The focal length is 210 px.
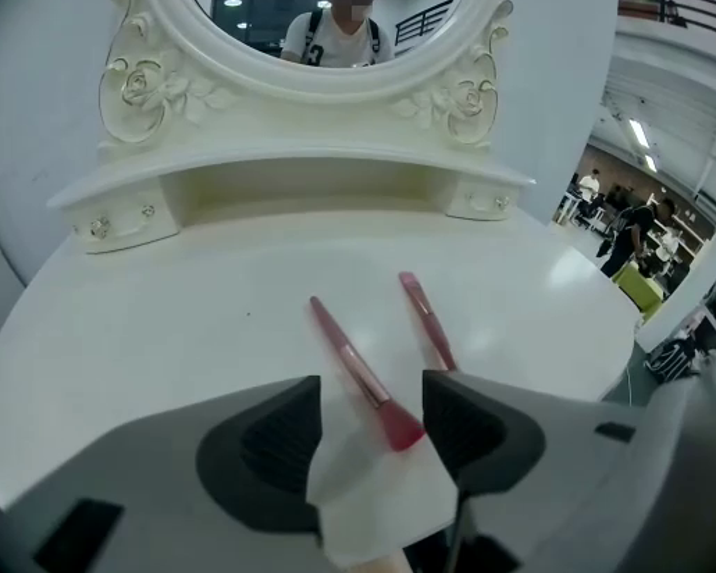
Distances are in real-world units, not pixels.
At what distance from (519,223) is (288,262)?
0.434 m

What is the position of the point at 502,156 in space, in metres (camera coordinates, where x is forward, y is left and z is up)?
(0.364, -0.328, 0.293)

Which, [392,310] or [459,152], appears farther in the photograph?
[459,152]

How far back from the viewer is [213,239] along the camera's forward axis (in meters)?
0.212

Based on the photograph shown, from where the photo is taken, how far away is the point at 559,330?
160mm

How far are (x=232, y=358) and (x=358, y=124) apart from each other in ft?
1.103

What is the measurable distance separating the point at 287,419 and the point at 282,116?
33.8 cm

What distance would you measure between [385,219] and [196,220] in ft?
0.852

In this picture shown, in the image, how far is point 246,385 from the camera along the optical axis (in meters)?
0.114

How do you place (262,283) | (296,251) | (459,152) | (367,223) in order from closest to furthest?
(262,283) < (296,251) < (367,223) < (459,152)

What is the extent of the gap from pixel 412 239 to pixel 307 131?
0.220 meters

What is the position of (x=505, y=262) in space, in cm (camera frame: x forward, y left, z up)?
(23.6, -19.1, 3.0)

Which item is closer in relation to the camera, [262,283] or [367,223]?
[262,283]

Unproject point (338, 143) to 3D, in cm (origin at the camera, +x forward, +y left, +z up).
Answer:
(21.5, 2.5, 16.7)

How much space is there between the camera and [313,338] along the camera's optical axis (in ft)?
0.468

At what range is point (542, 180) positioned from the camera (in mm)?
461

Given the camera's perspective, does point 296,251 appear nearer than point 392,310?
No

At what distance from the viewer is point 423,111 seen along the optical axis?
0.892 feet

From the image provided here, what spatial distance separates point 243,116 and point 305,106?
8.6 centimetres

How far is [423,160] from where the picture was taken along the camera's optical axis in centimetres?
22.6

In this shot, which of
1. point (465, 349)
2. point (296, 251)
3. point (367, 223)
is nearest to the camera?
point (465, 349)

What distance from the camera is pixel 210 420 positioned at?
5.0 centimetres

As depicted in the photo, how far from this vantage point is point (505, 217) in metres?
0.330
